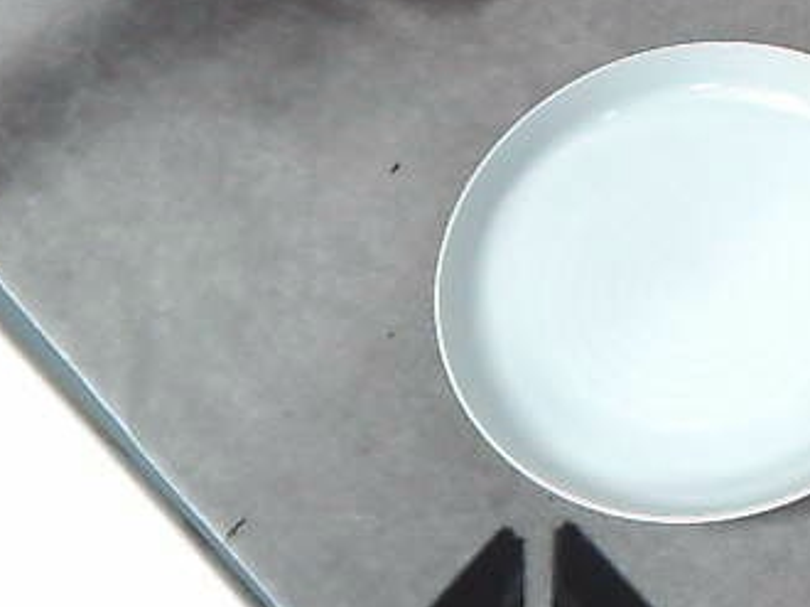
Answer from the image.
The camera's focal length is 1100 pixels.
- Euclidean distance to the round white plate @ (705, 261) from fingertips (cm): 28.7
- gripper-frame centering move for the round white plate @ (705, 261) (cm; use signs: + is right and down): [6.2, 6.1]
